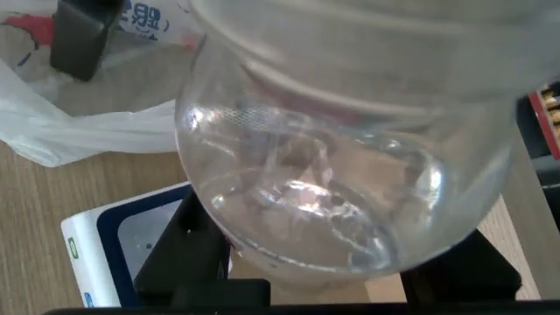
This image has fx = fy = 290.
Q: Find the distance between the surface at (42,21) and the camera.
A: ~9.9 in
Q: How far does the surface at (24,49) lie from the point of view of this shot?
A: ~10.1 in
Q: Find the depth of the surface at (56,239).
A: ~9.3 in
Q: depth from camera for the surface at (137,72)
A: ~12.5 in
Q: Distance, the surface at (151,128) to the surface at (47,214)?
A: ~4.5 in
Q: i need the depth for the surface at (31,72)
A: ~10.2 in
Q: Judge whether the surface at (151,128) lies more than 7 in away from the camera. Yes or no?
A: yes
Q: depth from camera for the surface at (47,214)
A: ~9.3 in
